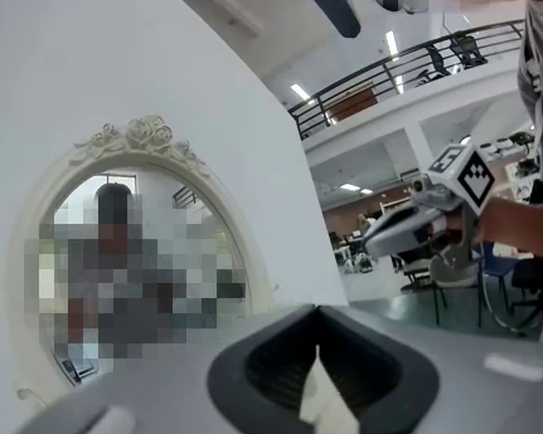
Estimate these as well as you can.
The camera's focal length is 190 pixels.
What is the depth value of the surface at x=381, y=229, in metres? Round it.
0.21 m

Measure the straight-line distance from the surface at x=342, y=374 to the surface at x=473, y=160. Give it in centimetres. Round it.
24 cm

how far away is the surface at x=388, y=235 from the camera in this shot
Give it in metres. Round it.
0.19 m

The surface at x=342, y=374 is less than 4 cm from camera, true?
No

